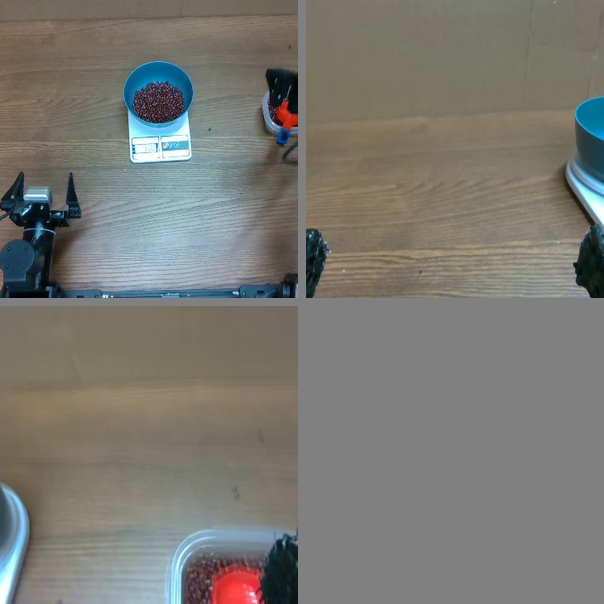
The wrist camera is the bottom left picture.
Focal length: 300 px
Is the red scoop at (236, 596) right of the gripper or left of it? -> Pretty sure it's right.
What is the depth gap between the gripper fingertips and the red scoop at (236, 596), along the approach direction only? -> I'd say 12 cm.
